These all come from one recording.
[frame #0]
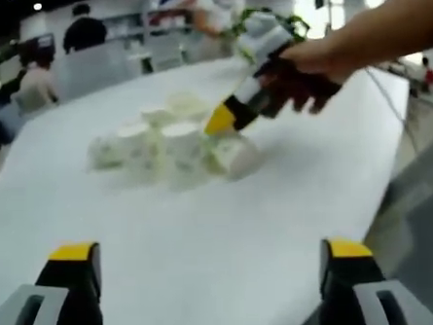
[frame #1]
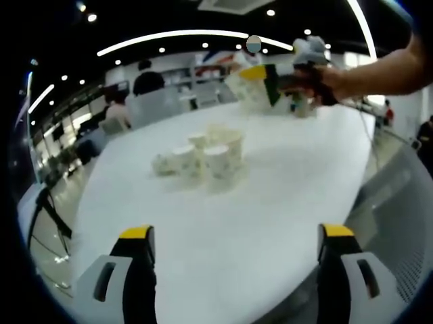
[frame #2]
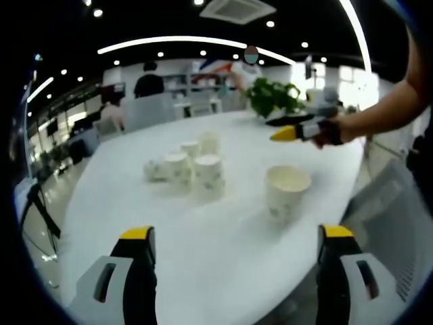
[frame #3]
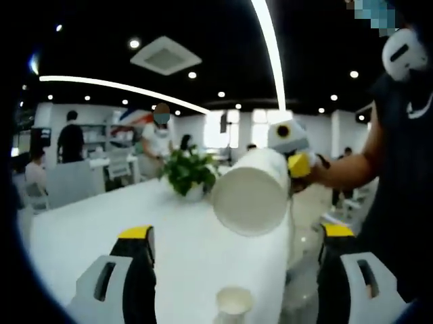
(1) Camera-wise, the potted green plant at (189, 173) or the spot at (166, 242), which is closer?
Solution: the spot at (166, 242)
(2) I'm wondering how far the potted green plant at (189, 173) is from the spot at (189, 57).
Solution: 81.7 inches
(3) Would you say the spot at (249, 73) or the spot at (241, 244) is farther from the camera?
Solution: the spot at (249, 73)
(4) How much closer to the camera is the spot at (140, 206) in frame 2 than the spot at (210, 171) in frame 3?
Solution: 21.6 inches
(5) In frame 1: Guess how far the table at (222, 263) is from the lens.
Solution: 6.5 inches
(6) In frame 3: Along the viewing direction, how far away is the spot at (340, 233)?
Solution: 2.9 inches
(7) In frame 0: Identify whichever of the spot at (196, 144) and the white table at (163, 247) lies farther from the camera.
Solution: the spot at (196, 144)
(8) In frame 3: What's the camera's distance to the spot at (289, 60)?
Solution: 87.8 inches
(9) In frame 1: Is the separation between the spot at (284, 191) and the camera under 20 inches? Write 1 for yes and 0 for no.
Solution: 1
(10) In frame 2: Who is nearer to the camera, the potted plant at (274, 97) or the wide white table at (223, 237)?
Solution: the wide white table
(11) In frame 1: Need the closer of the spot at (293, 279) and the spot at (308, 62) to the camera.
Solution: the spot at (293, 279)
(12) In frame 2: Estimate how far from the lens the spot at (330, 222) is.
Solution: 8.5 inches
